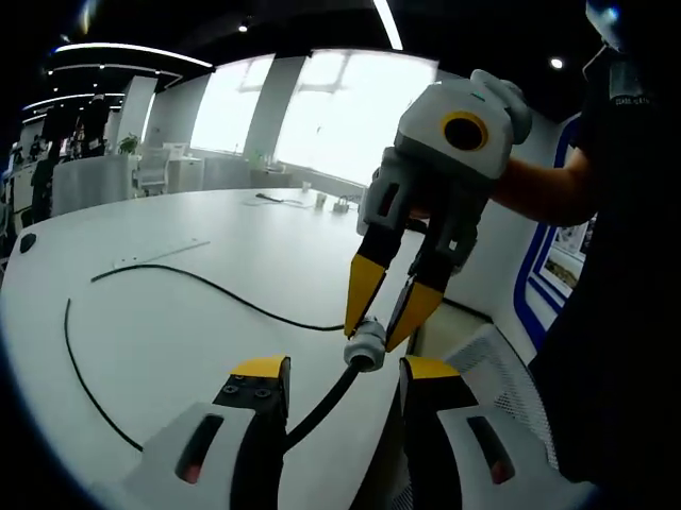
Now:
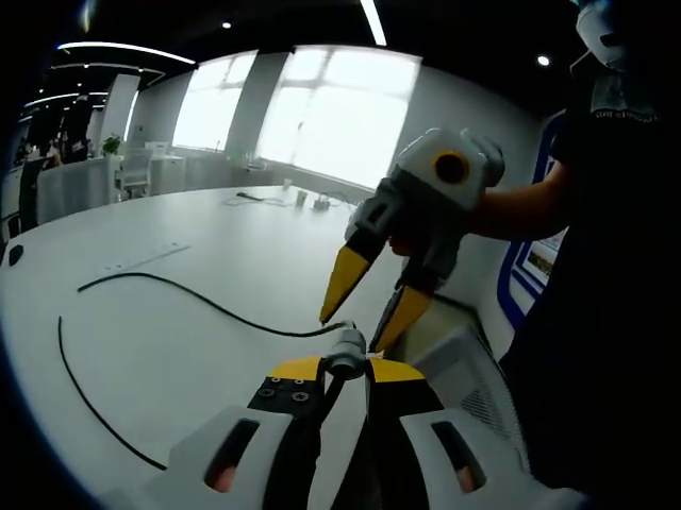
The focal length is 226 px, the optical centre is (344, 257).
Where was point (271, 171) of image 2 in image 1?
[290, 174]
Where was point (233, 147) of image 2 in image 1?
[251, 149]
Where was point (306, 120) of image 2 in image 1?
[325, 124]
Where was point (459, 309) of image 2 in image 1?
[473, 316]
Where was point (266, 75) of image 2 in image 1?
[284, 79]
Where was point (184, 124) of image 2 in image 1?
[202, 126]
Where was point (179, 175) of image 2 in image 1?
[197, 176]
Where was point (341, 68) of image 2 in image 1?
[358, 73]
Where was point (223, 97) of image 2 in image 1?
[242, 100]
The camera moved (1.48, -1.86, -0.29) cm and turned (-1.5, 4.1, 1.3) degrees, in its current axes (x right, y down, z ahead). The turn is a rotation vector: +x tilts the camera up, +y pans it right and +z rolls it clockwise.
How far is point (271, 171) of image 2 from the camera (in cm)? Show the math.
Match in image 1: (290, 174)
Lens distortion: too large to triangulate
Estimated depth ≈ 264.5 cm
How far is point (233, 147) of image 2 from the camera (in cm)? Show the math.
Match in image 1: (251, 149)
Lens distortion: too large to triangulate
Estimated depth ≈ 281.3 cm
